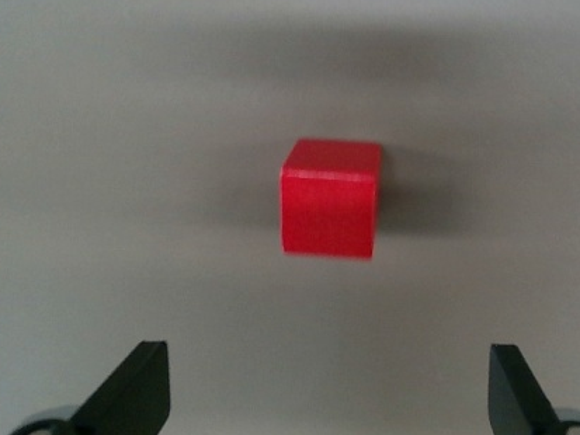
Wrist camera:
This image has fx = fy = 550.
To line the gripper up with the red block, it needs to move 0.7 cm to the left.
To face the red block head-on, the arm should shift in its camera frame up.
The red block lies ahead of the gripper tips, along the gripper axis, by 10.7 cm.
